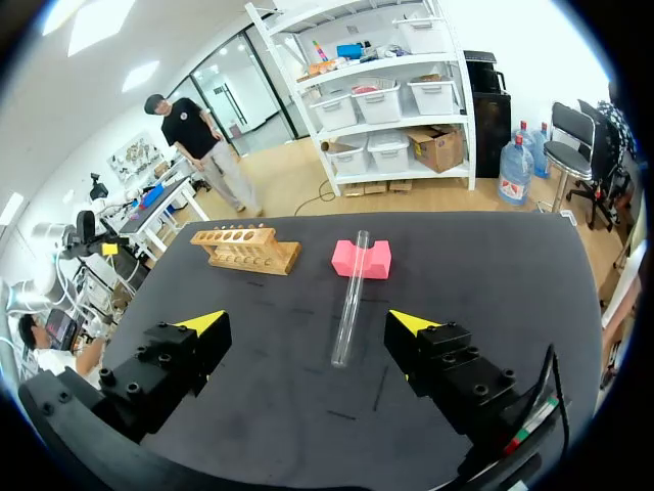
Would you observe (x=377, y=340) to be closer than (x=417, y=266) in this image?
Yes

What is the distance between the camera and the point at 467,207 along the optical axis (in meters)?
1.217

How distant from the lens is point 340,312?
29.2cm

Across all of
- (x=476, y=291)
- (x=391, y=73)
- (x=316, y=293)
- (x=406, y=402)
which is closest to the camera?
(x=406, y=402)

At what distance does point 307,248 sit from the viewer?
41.1 cm

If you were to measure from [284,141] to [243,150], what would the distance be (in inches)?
43.36

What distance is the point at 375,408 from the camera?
18.2cm

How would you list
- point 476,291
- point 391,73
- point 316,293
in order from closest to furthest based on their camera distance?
point 476,291
point 316,293
point 391,73

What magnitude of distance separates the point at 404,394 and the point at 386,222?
0.286 m

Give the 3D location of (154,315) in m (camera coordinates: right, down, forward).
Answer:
(-0.428, 0.209, 0.440)

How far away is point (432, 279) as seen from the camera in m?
0.267

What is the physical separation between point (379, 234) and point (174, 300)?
506 millimetres

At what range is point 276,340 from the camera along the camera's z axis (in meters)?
0.296

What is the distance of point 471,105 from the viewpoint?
0.863 m

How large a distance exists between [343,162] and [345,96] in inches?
21.19

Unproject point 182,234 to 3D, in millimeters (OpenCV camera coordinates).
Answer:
(-491, -12, 704)

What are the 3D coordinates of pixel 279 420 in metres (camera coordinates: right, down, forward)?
(-0.044, 0.237, 0.202)

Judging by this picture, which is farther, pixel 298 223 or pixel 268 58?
pixel 268 58

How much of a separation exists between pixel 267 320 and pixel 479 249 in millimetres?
357

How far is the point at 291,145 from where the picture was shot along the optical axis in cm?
341.7

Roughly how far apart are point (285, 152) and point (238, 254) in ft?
10.370

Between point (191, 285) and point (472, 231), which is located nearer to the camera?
point (472, 231)

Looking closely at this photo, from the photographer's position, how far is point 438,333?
6.8cm
